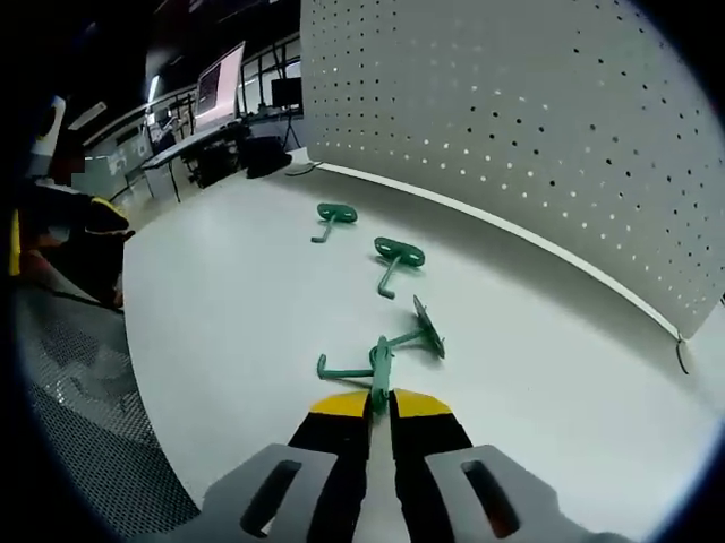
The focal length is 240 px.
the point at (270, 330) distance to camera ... 0.152m.
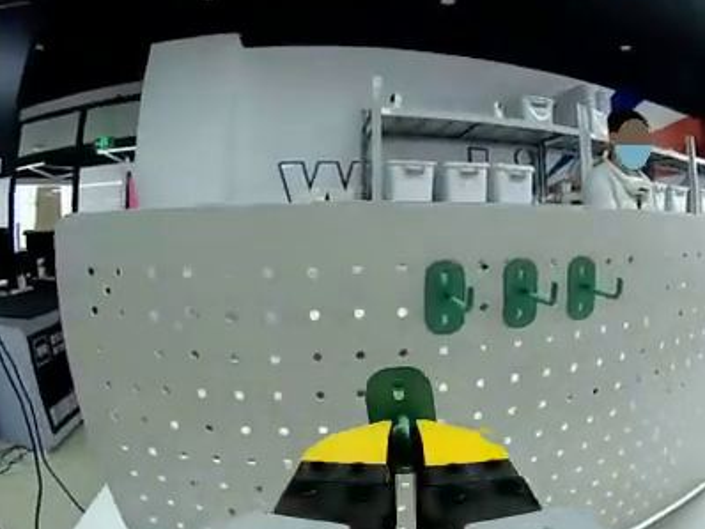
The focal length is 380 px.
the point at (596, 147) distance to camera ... 2.363m.
